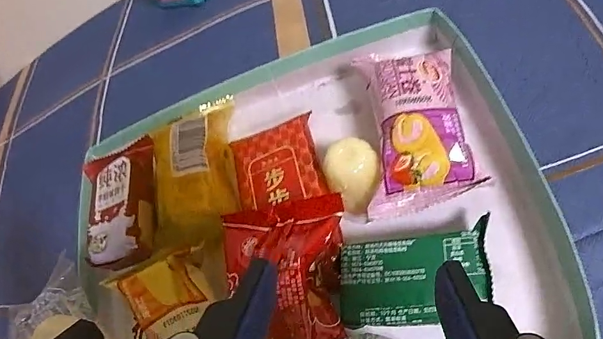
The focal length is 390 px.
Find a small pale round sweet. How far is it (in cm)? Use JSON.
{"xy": [351, 171], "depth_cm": 19.6}
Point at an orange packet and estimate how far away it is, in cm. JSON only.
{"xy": [164, 293], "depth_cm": 16.8}
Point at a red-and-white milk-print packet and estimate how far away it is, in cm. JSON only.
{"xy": [116, 206], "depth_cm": 20.6}
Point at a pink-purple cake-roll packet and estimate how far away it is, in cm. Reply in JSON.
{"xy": [417, 136], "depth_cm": 19.2}
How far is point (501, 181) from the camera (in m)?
0.210
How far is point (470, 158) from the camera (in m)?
0.190
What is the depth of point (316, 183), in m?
0.223
